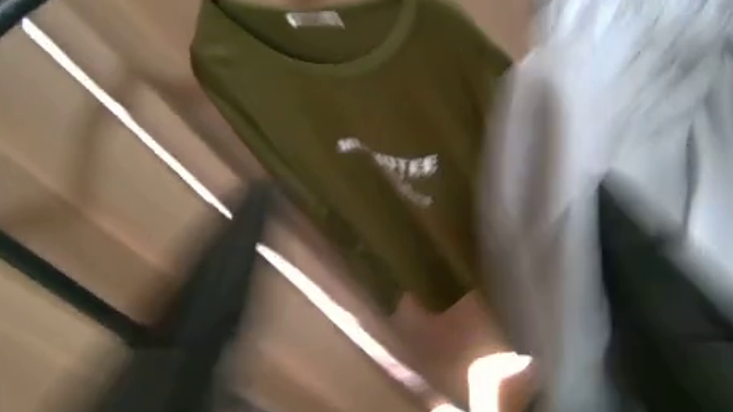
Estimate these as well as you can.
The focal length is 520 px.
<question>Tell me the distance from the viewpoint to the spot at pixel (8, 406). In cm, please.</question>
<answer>roughly 63.8 cm</answer>
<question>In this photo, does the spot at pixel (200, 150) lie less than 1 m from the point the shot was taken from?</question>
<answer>yes</answer>
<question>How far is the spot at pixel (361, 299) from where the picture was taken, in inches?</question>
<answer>roughly 35.0 in</answer>
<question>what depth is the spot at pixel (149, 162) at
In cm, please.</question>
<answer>roughly 62.9 cm</answer>
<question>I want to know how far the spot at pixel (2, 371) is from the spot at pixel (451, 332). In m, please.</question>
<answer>roughly 0.742 m</answer>
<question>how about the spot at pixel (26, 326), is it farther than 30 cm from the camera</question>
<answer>yes</answer>
